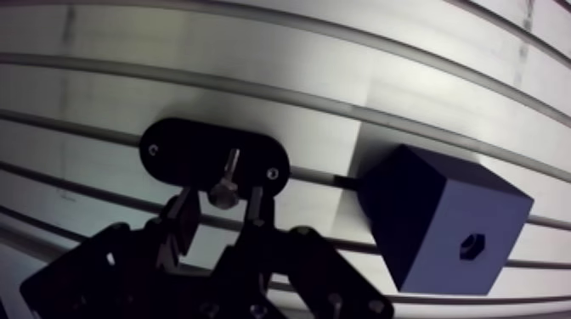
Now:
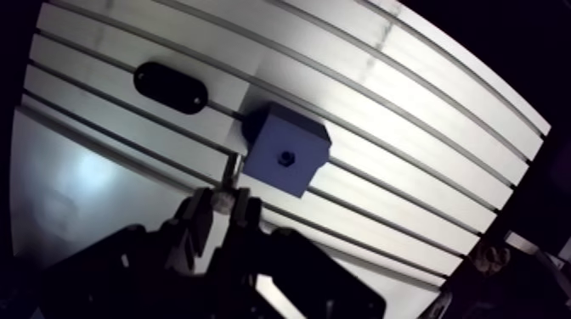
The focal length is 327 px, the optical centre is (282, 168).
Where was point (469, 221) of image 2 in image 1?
out of view
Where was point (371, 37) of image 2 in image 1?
[518, 11]
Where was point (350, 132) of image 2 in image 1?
[512, 164]
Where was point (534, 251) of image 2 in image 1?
out of view
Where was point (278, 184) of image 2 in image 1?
[456, 288]
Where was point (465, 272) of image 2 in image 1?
hidden
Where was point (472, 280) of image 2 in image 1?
hidden
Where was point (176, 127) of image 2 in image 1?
[237, 223]
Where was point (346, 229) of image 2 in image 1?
[501, 292]
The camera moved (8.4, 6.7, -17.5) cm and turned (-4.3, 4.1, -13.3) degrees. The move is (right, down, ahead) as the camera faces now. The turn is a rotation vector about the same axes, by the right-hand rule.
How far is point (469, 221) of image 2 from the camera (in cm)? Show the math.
In image 1: out of view, so can't triangulate
Estimated depth ~ 46.5 cm
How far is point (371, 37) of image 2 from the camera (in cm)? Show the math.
In image 1: (518, 11)
Lens distortion: too large to triangulate
Estimated depth ~ 36.5 cm
